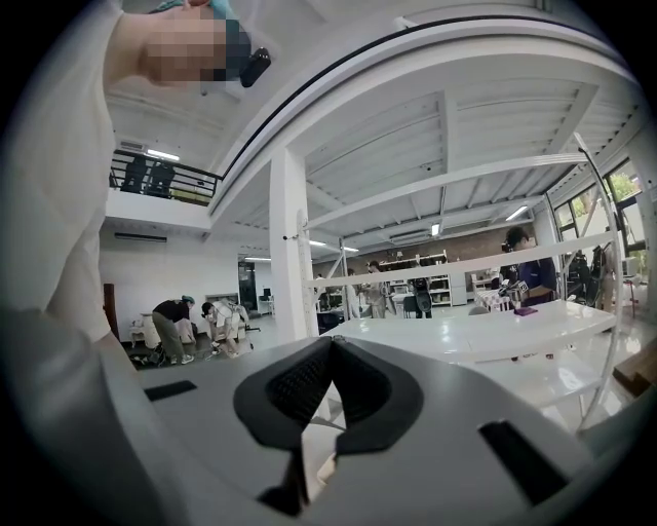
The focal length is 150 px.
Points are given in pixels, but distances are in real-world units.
The segment joining pixel (387, 174) and pixel (447, 151) has a length of eighty-eight centimetres.
The distance between the lens and pixel (447, 151) is one hundred thirty-five centimetres.
The range from the camera to pixel (387, 174) is two hundred five centimetres.
Pixel (256, 283) is at a depth of four hundred fifty-eight centimetres.
The camera depth at pixel (464, 185) is sixty-five centimetres.
The camera depth at pixel (294, 269) is one hundred nine centimetres.
